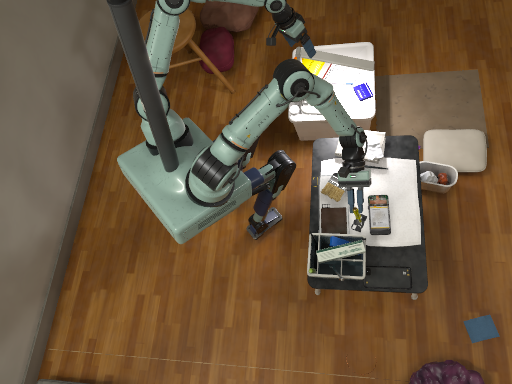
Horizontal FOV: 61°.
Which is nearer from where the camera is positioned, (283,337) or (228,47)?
(283,337)

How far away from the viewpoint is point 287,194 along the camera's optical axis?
1.981 meters

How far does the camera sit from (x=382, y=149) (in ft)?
5.474

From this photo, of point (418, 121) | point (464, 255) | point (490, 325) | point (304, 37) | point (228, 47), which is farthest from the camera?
point (228, 47)

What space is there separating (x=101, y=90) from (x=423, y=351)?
79.74 inches

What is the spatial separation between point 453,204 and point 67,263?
1775 mm

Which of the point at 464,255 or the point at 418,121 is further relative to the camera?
the point at 418,121

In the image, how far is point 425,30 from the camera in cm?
218.7

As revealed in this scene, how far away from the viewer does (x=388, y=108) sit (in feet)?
6.717

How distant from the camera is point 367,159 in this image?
1658mm

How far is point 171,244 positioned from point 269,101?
1092 mm

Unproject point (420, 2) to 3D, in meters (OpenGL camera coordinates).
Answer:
(0.863, 0.994, -2.266)

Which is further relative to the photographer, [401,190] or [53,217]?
[53,217]

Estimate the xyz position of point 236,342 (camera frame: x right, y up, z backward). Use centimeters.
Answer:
(-8.0, -61.4, -176.2)

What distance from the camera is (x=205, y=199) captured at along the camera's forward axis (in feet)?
4.273

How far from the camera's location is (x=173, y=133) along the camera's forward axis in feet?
4.600

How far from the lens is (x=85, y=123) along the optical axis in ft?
7.345

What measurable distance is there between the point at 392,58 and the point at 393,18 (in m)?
0.263

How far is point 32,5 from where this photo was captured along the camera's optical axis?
1.877m

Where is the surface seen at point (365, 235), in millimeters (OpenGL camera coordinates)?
(396, -157, -1561)

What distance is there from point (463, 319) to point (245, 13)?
1836 mm

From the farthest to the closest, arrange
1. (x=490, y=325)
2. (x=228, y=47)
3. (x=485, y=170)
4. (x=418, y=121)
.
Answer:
(x=228, y=47)
(x=418, y=121)
(x=485, y=170)
(x=490, y=325)

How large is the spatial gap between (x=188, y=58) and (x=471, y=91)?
4.868 ft
